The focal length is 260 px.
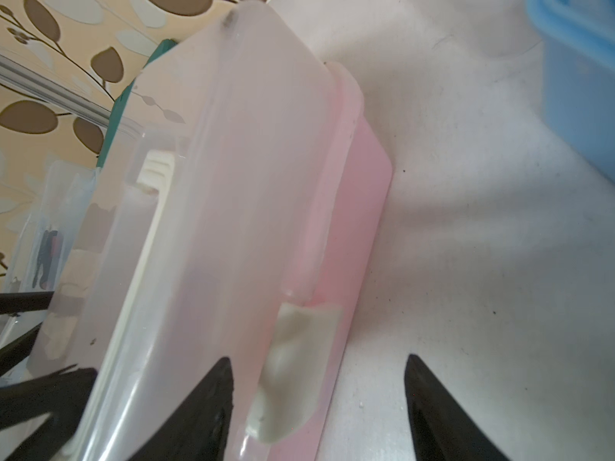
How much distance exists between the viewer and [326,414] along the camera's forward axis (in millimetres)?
169

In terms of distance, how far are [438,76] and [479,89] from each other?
30mm

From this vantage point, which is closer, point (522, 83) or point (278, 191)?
point (278, 191)

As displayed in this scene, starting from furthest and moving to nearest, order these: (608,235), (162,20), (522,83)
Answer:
(162,20), (522,83), (608,235)

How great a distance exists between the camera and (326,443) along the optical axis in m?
0.16

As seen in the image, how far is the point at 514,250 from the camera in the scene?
0.428 ft

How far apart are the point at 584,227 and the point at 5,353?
331 millimetres

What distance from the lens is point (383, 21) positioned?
0.720ft

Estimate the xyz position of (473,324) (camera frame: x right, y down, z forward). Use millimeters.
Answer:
(86, 45, 134)

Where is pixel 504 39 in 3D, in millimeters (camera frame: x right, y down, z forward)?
(121, -109, 157)

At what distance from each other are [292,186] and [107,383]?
91 millimetres

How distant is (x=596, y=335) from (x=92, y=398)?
0.20 metres

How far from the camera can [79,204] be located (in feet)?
1.25

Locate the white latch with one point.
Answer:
(292, 368)

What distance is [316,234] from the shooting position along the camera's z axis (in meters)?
0.12

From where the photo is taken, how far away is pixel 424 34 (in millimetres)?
192

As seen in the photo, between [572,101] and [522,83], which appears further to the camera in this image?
[522,83]

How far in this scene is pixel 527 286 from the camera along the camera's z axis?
0.409 feet
